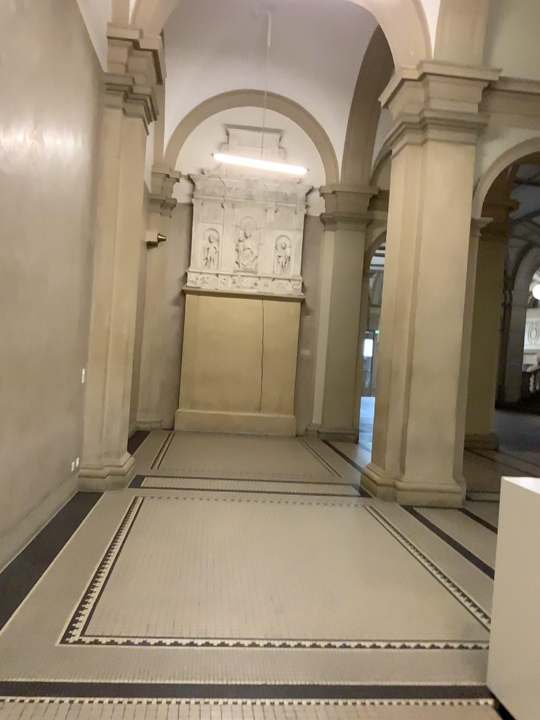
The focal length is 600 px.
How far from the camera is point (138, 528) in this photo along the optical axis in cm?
478

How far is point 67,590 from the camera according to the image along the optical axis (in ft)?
11.6

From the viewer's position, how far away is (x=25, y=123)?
371 centimetres

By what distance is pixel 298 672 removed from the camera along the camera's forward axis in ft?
9.28

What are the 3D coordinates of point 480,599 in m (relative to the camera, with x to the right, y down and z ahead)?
(1.35, 1.56, 3.88)

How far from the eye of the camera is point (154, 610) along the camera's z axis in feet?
11.1

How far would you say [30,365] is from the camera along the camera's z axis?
4129 mm

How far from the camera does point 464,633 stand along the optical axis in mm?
3373

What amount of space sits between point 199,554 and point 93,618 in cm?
120

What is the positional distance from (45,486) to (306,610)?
2370mm

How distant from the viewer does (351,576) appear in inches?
161

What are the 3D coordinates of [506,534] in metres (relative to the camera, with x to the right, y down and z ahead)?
(1.04, 0.78, 2.67)

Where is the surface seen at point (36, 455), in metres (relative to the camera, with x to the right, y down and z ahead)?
(-1.72, 0.72, 4.41)

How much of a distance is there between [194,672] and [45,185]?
320cm

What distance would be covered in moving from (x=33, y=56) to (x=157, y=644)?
3619 mm

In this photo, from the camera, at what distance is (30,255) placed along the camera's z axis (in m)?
3.94
